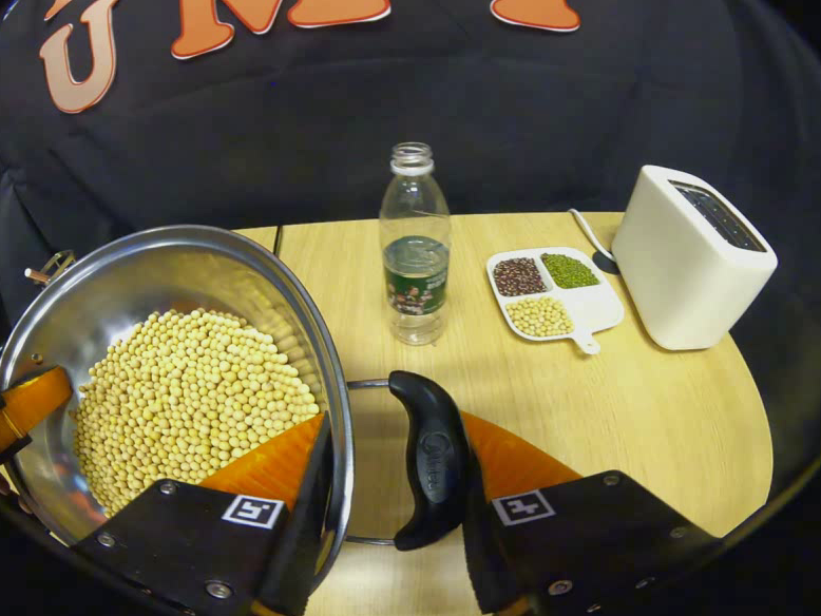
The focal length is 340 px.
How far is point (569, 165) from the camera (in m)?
0.55
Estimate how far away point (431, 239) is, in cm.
26.1
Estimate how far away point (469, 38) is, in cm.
39.7
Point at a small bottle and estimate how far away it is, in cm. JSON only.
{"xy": [416, 215], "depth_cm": 25.1}
